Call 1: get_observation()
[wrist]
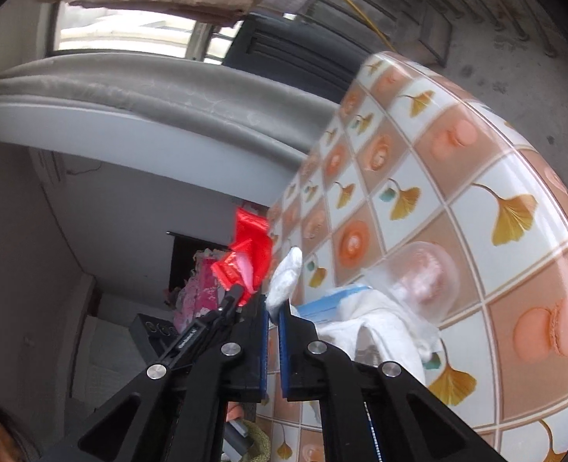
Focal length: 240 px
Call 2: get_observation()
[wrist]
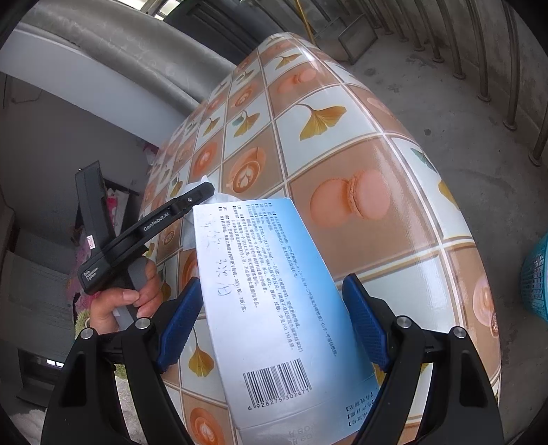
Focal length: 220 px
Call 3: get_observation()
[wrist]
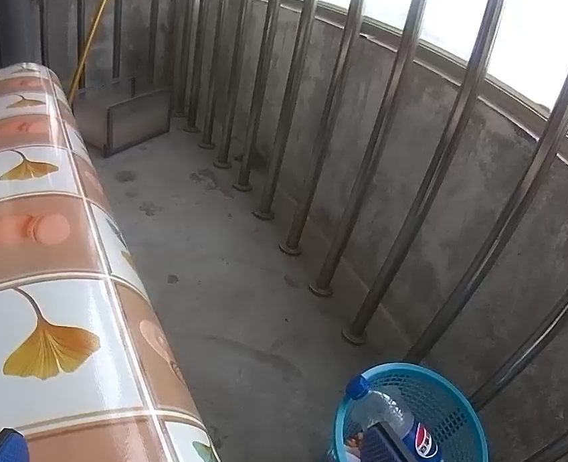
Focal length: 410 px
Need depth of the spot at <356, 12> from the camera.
73.1 cm.
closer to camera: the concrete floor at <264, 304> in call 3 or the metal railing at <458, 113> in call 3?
The metal railing.
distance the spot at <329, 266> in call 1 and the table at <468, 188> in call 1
23.6 cm.
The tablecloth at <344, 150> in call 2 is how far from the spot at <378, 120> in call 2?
4.4 cm.
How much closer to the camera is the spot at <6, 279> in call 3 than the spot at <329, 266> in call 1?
15.6 cm.
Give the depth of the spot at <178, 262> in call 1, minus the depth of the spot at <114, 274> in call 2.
255.2 cm.
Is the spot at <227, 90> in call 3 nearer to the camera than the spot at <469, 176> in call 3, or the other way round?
The spot at <469, 176> in call 3.
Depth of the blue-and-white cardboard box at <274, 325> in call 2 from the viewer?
9.3 cm.
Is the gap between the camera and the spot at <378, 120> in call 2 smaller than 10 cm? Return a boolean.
False
